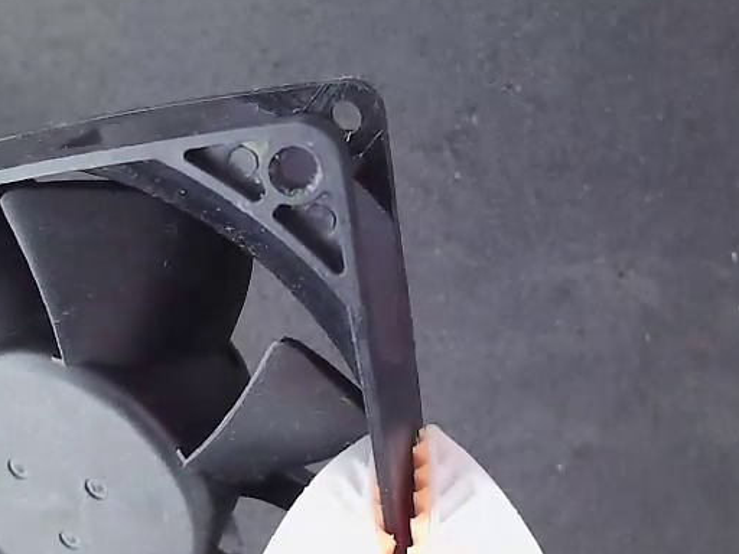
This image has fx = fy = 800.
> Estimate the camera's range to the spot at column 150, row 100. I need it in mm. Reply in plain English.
The camera is 260 mm from the spot at column 150, row 100.
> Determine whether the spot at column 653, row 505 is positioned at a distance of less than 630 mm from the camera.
yes
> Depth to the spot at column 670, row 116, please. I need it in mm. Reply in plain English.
232 mm or so.
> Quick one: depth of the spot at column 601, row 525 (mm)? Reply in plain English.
Estimated at 256 mm.
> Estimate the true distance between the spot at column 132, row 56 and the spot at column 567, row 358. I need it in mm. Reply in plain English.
Around 182 mm.
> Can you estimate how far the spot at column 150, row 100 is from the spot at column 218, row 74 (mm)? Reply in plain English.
Around 27 mm, point to point.
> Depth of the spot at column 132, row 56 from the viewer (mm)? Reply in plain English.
259 mm from the camera.
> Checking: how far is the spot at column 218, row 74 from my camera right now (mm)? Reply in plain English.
About 255 mm.
